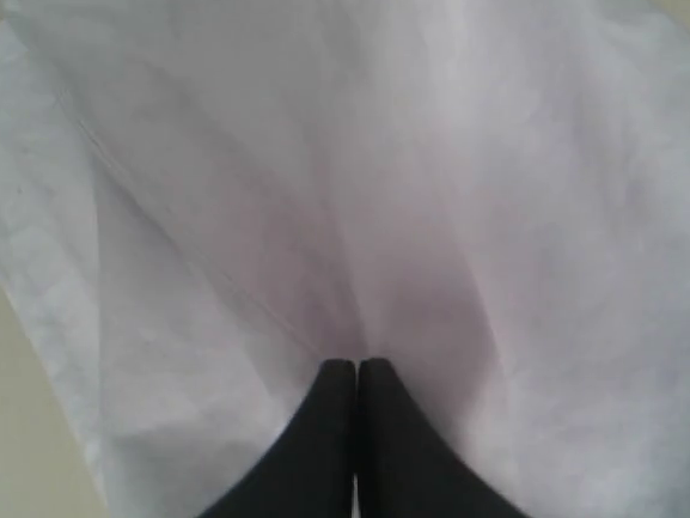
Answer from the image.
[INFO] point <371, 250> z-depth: 0.174 meters.
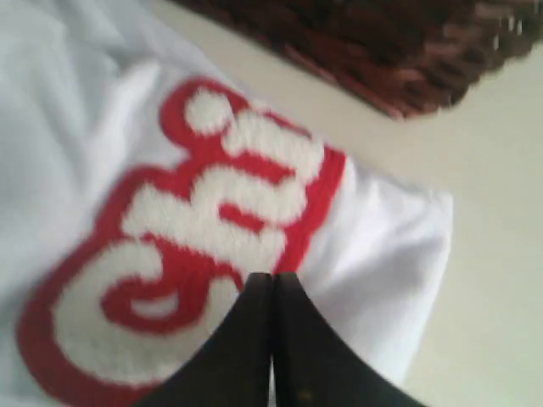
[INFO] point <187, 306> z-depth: 0.167 meters.
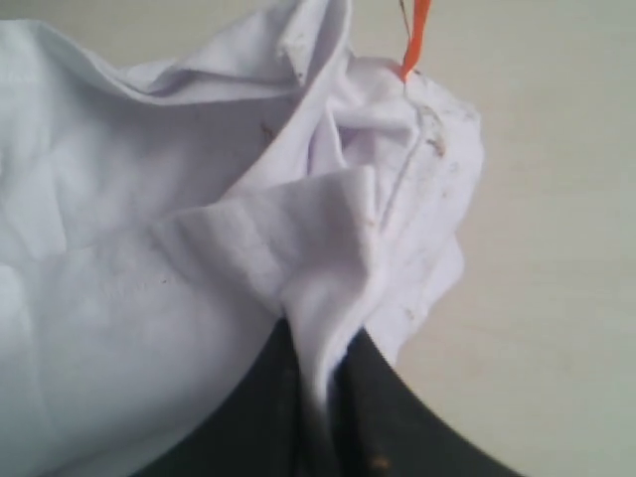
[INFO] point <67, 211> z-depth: 0.175 meters.
